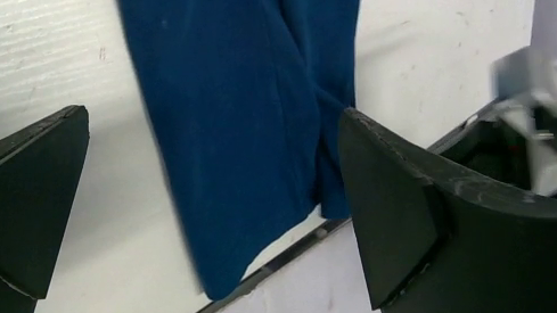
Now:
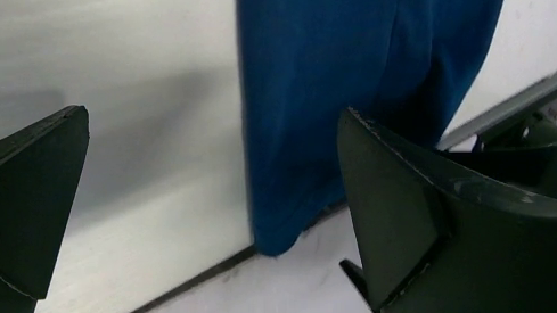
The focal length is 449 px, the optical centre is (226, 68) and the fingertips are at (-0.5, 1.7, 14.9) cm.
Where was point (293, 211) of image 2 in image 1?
[232, 249]
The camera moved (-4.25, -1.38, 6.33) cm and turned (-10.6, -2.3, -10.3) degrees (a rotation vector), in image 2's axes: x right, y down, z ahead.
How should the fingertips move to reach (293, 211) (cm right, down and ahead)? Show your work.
Same point in image 1: (232, 249)
Lens distortion: small
Without the rotation = (232, 249) rotated by (10.6, 2.3, 10.3) degrees = (226, 158)
Parallax in x = 226 − 293 = -67 px
Pixels from centre = 226 − 226 = 0 px
Depth = (focal length × move right − pixels from centre × move ahead) ÷ parallax = (449 × (-4.25) − 0 × 6.33) ÷ (-67) = (-1908.25 − 0) ÷ (-67) = -1908.25 ÷ (-67) = 28.5 cm
Right of the camera = (x − centre x) × depth ÷ focal length = (293 − 226) × 28.5 ÷ 449 = 4.3 cm
Down from the camera = (y − centre y) × depth ÷ focal length = (211 − 68) × 28.5 ÷ 449 = 9.1 cm
Offset = (right, down, depth) − fingertips = (4.3, 9.1, 28.5) − (-0.5, 1.7, 14.9) = (4.8, 7.4, 13.6) cm
If I closed now, would that point be between the fingertips? no
